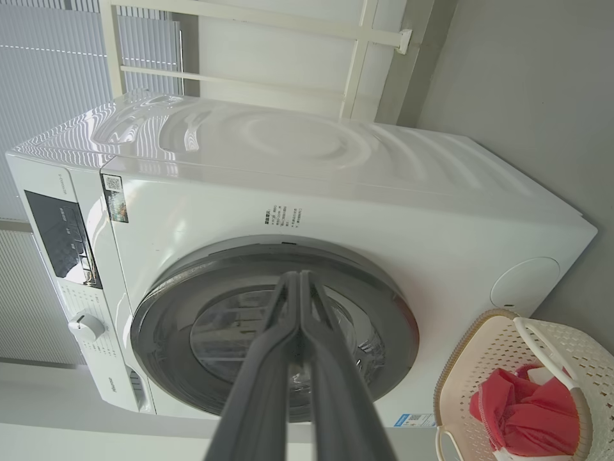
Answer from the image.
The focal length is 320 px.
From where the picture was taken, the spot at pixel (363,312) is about 472 mm away.
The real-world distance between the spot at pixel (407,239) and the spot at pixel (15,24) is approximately 1460 mm.
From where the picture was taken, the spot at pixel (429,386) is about 640 mm away.
